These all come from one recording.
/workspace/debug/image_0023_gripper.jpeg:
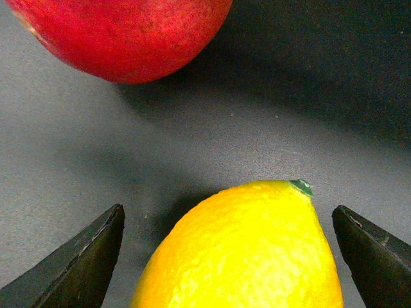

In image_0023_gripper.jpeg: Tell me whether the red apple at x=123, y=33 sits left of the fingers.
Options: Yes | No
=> Yes
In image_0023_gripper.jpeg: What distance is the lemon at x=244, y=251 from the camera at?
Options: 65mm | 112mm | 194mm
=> 65mm
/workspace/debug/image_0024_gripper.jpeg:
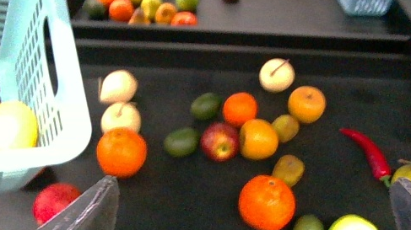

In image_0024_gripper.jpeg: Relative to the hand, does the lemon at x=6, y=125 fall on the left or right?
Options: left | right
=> left
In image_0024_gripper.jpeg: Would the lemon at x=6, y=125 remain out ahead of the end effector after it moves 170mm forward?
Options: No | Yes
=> Yes
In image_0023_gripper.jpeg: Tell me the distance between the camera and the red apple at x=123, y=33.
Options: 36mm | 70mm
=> 70mm
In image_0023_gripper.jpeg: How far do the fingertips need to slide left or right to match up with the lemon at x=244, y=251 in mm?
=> right: 2mm
